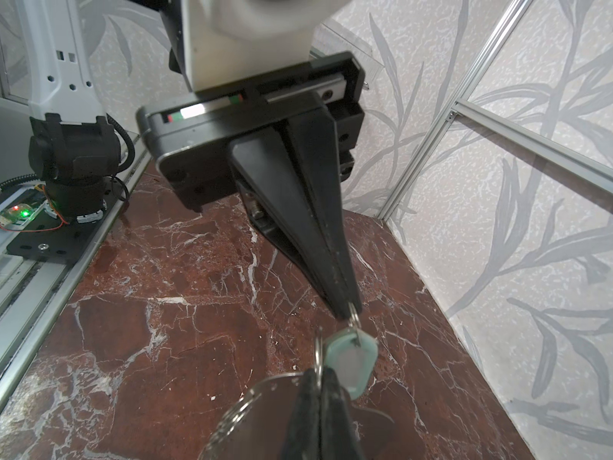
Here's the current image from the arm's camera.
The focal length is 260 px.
distance from camera to the white-tagged key at pixel <351, 360> - 11 cm.
depth at the spot at pixel <504, 265> - 56 cm.
the spot at pixel <17, 97> depth - 57 cm.
the spot at pixel <361, 233> observed depth - 76 cm.
Euclidean the white-tagged key at pixel <351, 360>–the spot at pixel <425, 370> - 45 cm.
